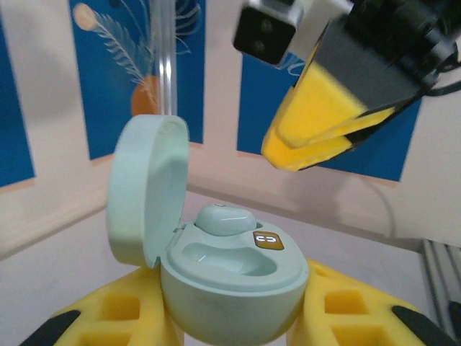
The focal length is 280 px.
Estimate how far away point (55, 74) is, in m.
0.559
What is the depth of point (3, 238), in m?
0.533
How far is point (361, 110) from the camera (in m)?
0.131
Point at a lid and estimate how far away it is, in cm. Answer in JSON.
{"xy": [148, 182], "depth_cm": 6.0}
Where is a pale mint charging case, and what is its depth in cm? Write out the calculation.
Location: (234, 273)
Edges: (115, 152), (281, 333)
Size in the image = √((281 − 115)² + (333 − 152)²) = 246 px
Actual size ≈ 5.6 cm
Depth = focal length × actual size / size in the image = 280 × 5.6 / 246 = 6.4 cm
